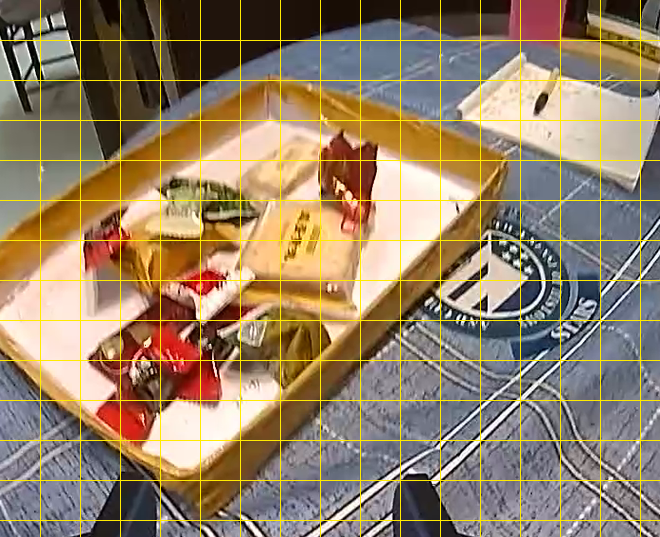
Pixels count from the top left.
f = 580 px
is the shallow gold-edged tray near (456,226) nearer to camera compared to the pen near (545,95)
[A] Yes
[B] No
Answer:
A
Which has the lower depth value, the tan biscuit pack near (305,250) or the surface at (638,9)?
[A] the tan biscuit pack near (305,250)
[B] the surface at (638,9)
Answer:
A
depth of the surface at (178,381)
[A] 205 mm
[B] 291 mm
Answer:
B
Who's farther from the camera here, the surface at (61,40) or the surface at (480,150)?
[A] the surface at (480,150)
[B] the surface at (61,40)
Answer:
B
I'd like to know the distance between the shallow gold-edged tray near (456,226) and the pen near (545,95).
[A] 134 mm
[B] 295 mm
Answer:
B
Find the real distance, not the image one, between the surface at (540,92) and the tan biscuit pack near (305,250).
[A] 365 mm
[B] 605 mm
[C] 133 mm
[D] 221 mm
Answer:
A
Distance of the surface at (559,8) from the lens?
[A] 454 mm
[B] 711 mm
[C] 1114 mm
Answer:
B
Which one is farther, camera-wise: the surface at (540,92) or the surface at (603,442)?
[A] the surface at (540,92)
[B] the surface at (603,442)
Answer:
A
